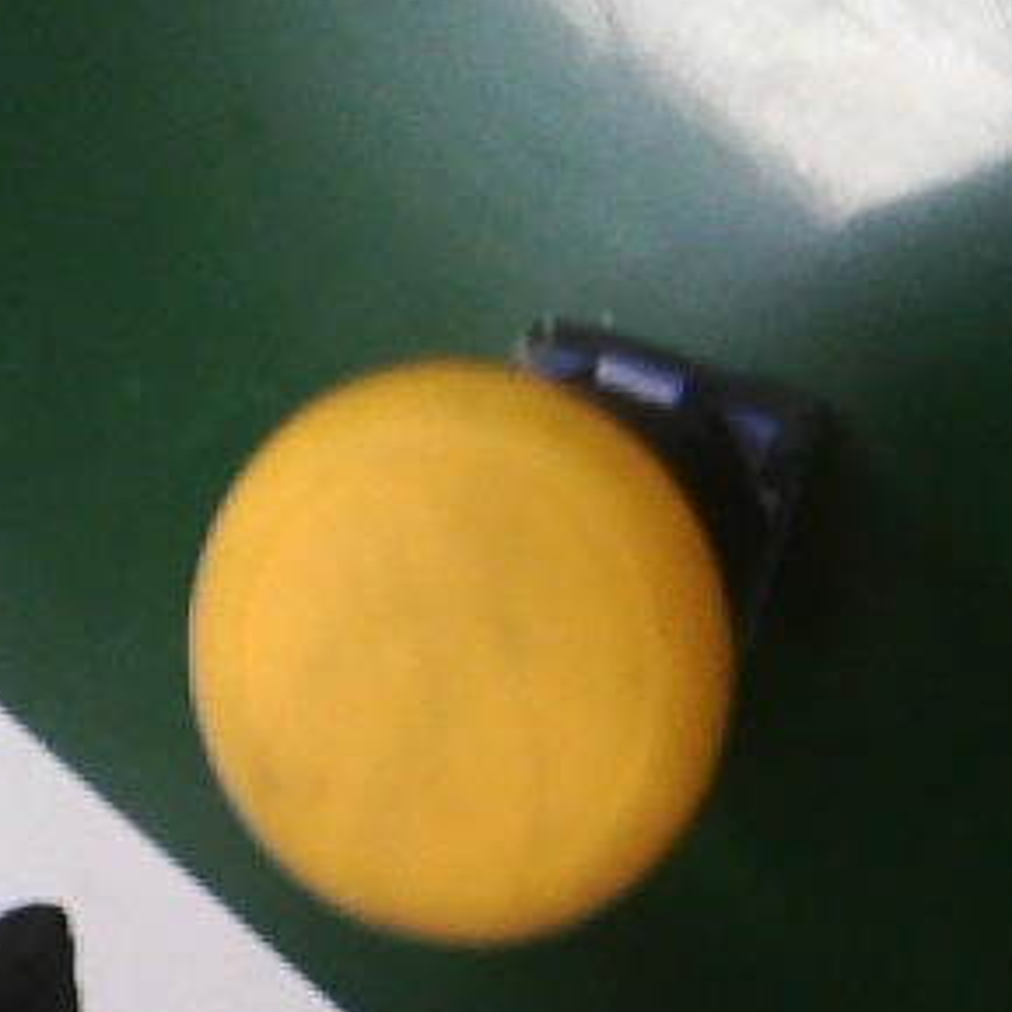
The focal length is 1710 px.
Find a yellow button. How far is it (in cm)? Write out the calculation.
Position in the image: (463, 639)
Endpoints: (460, 362), (460, 940)
Span in the image = 940 - 362 = 578 px
True span ~ 3.7 cm
Distance from the camera = focal length * true span / span in the image = 1710 * 3.7 / 578 = 10.9 cm
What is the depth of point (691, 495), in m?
0.155
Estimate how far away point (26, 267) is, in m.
0.178
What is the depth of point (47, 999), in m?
0.104
